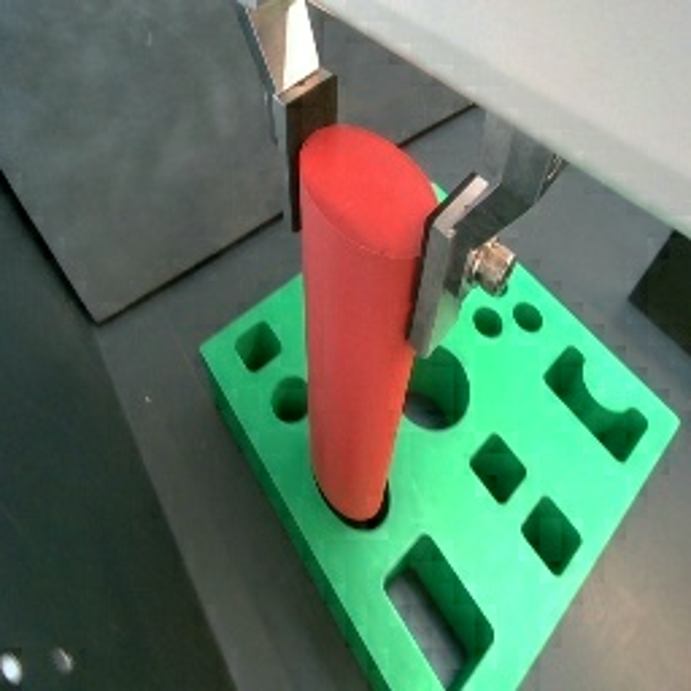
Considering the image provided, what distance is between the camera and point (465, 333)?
0.977 feet

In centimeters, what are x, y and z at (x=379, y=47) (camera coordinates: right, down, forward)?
(4.4, -23.7, 44.1)

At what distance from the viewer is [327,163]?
13.4 centimetres

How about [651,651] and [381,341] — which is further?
[651,651]

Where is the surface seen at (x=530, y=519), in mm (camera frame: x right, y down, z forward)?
(121, 81, 264)

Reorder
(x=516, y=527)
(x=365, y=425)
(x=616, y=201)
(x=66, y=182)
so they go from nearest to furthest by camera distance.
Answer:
(x=365, y=425), (x=516, y=527), (x=66, y=182), (x=616, y=201)

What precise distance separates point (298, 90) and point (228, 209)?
267 millimetres

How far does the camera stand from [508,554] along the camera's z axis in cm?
23.1

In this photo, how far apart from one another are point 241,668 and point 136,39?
13.97 inches

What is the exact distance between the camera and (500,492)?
10.94 inches

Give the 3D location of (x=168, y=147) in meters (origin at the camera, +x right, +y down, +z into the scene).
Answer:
(-0.142, -0.128, 0.355)

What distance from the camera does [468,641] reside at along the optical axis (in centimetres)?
24.3

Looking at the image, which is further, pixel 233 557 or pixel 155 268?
pixel 155 268

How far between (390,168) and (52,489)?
0.590 feet

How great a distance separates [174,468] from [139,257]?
0.469 feet

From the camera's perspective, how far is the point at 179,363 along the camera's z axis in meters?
0.335

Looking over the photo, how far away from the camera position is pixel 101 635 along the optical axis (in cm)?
16.9

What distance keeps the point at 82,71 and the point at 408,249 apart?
32.7 centimetres

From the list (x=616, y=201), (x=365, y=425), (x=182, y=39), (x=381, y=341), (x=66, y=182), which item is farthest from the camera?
(x=616, y=201)

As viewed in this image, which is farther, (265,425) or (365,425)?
(265,425)

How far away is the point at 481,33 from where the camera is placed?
0.223ft

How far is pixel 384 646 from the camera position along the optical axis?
0.682ft

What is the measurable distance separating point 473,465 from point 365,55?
1.080 feet
